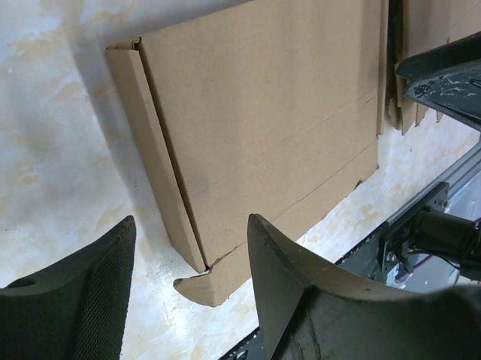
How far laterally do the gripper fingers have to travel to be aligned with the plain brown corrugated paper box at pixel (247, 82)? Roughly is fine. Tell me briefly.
Around 0.03 m right.
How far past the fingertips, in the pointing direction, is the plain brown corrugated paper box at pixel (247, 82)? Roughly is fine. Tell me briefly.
Approx. 0.07 m.
